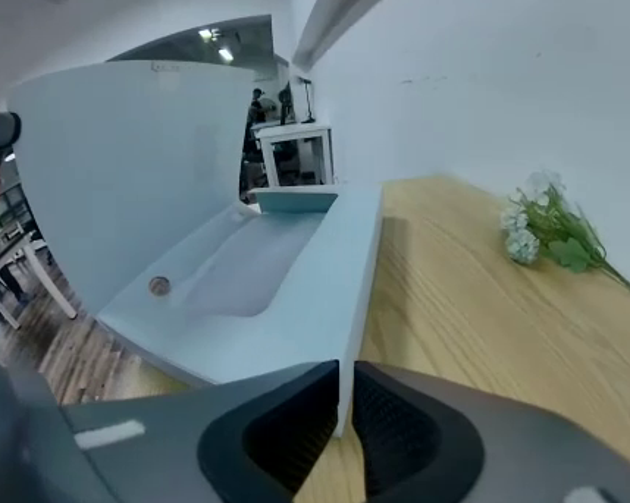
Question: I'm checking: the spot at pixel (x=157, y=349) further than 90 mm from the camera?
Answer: Yes.

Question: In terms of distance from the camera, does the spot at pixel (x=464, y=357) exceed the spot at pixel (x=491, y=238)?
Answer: No.

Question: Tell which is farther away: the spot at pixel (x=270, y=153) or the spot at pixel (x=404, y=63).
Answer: spot at pixel (x=270, y=153)

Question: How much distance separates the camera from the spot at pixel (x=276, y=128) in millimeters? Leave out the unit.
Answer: 2059

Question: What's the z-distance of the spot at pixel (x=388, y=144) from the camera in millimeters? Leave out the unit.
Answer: 813

